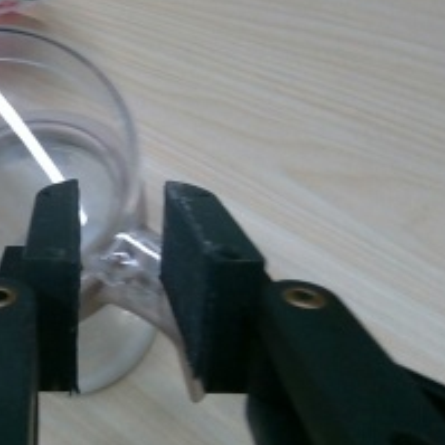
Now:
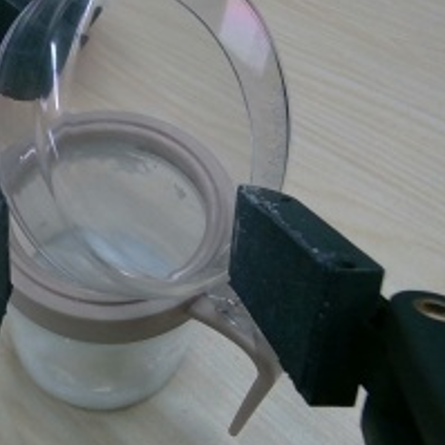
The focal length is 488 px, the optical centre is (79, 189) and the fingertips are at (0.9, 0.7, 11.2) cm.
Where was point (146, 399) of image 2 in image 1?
[123, 376]
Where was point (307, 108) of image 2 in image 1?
[269, 58]
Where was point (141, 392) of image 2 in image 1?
[117, 371]
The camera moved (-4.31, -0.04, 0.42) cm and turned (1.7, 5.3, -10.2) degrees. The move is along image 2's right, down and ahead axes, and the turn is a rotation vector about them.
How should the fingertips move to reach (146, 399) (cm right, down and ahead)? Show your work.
Same point in image 1: (123, 376)
Lens distortion: small
Corrected for the turn = (123, 376) rotated by (-1.7, -5.3, 10.2) degrees = (43, 393)
Disparity in x = 43 - 146 = -103 px
Pixels from centre = 43 - 79 = -36 px
Depth = (focal length * move right - pixels from centre * move ahead) / disparity = (488 * (-4.31) - (-36) * 0.42) / (-103) = (-2103.28 - (-15.12)) / (-103) = -2088.16 / (-103) = 20.3 cm
Right of the camera = (x - centre x) * depth / focal length = (146 - 79) * 20.3 / 488 = 2.8 cm
Down from the camera = (y - centre y) * depth / focal length = (399 - 189) * 20.3 / 488 = 8.7 cm
Offset = (right, down, depth) - fingertips = (2.8, 8.7, 20.3) - (0.9, 0.7, 11.2) = (1.9, 8.0, 9.1) cm
If I closed now, would that point be between the fingertips? no
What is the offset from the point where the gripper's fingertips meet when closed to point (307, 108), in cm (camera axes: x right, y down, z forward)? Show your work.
Same point in image 1: (269, 58)
Lens distortion: small
Corrected for the turn = (269, 58) rotated by (-1.7, -5.3, 10.2) degrees = (236, 108)
Disparity in x = 236 - 307 = -71 px
Pixels from centre = 236 - 79 = 157 px
Depth = (focal length * move right - pixels from centre * move ahead) / disparity = (488 * (-4.31) - 157 * 0.42) / (-71) = (-2103.28 - 65.94) / (-71) = -2169.22 / (-71) = 30.6 cm
Right of the camera = (x - centre x) * depth / focal length = (307 - 79) * 30.6 / 488 = 14.3 cm
Down from the camera = (y - centre y) * depth / focal length = (108 - 189) * 30.6 / 488 = -5.1 cm
Offset = (right, down, depth) - fingertips = (14.3, -5.1, 30.6) - (0.9, 0.7, 11.2) = (13.4, -5.8, 19.4) cm
If I closed now, would that point be between the fingertips? no
